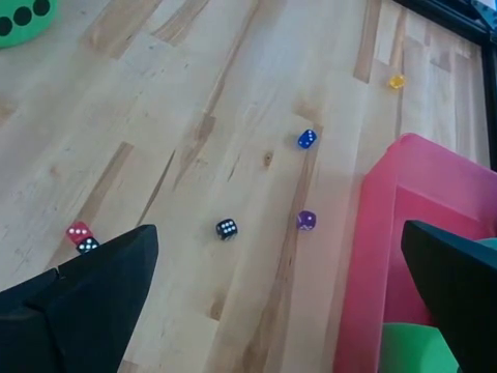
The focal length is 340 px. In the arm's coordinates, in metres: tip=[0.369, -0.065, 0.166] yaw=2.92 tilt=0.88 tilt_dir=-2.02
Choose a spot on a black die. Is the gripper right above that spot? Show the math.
Black die: at (227, 227)
Going straight down, the gripper lands at: (208, 314)
Offset right in the picture ≈ 0.008 m
Offset up in the picture ≈ 0.065 m
Picture right, in the arm's axes = (cos(yaw), sin(yaw)) = (cos(2.92), sin(2.92)) = (-0.976, 0.220)
Picture up, in the arm's axes = (-sin(yaw), cos(yaw)) = (-0.220, -0.976)
Move = offset right × picture right + offset up × picture up = 0.008 × (-0.976, 0.220) + 0.065 × (-0.220, -0.976) = (-0.022, -0.062) m
Goal = tip + move = (0.369, -0.065) + (-0.022, -0.062) = (0.347, -0.127) m
Distance to move = √((-0.022)² + (-0.062)²) = 0.066 m
Lined up (within 0.02 m)? 0.066 ≥ 0.02, so no
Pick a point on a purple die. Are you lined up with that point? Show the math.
Purple die: at (307, 219)
Going straight down, the gripper lands at: (208, 314)
Offset right in the picture ≈ 0.080 m
Offset up in the picture ≈ 0.083 m
Picture right, in the arm's axes = (cos(yaw), sin(yaw)) = (cos(2.92), sin(2.92)) = (-0.976, 0.220)
Picture up, in the arm's axes = (-sin(yaw), cos(yaw)) = (-0.220, -0.976)
Move = offset right × picture right + offset up × picture up = 0.080 × (-0.976, 0.220) + 0.083 × (-0.220, -0.976) = (-0.096, -0.063) m
Goal = tip + move = (0.369, -0.065) + (-0.096, -0.063) = (0.273, -0.128) m
Distance to move = √((-0.096)² + (-0.063)²) = 0.115 m
Lined up (within 0.02 m)? 0.115 ≥ 0.02, so no
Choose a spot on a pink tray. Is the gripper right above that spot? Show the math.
Pink tray: at (425, 185)
Going straight down, the gripper lands at: (208, 314)
Offset right in the picture ≈ 0.216 m
Offset up in the picture ≈ 0.134 m
Picture right, in the arm's axes = (cos(yaw), sin(yaw)) = (cos(2.92), sin(2.92)) = (-0.976, 0.220)
Picture up, in the arm's axes = (-sin(yaw), cos(yaw)) = (-0.220, -0.976)
Move = offset right × picture right + offset up × picture up = 0.216 × (-0.976, 0.220) + 0.134 × (-0.220, -0.976) = (-0.240, -0.083) m
Goal = tip + move = (0.369, -0.065) + (-0.240, -0.083) = (0.129, -0.148) m
Distance to move = √((-0.240)² + (-0.083)²) = 0.254 m
Lined up (within 0.02 m)? 0.254 ≥ 0.02, so no
